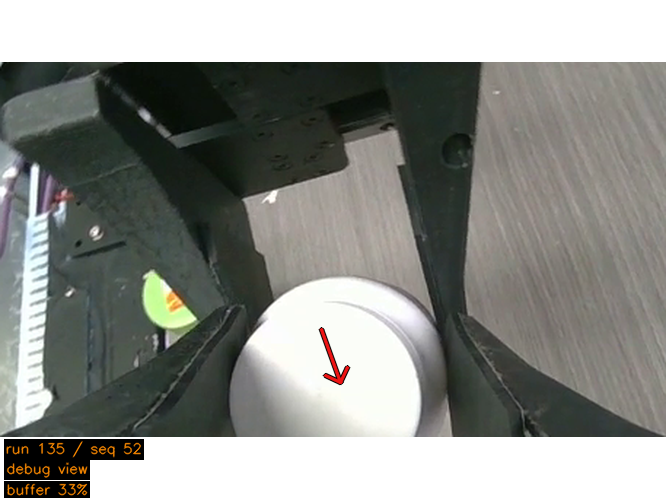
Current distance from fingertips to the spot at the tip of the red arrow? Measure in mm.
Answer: 27
